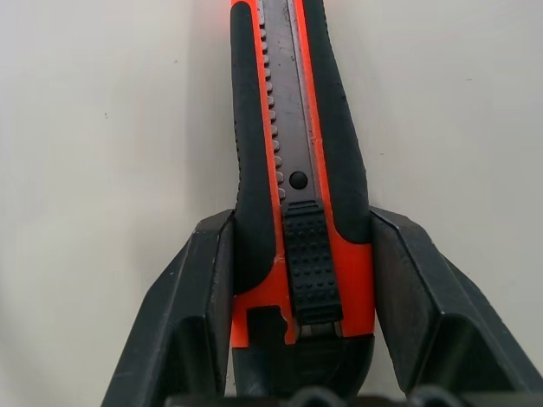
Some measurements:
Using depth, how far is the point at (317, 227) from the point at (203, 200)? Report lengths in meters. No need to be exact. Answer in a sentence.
My estimate is 0.03 m.

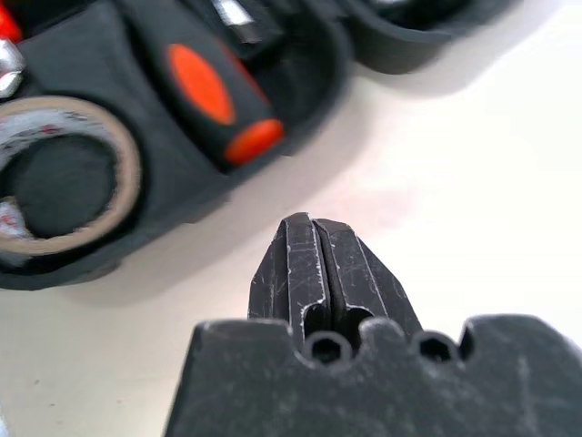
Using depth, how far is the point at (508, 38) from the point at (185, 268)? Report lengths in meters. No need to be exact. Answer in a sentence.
My estimate is 0.17 m.

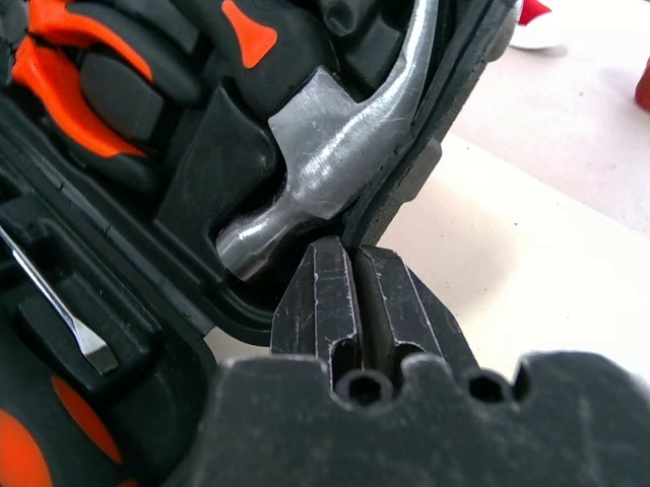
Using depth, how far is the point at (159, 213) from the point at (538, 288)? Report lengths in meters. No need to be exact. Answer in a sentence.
My estimate is 0.17 m.

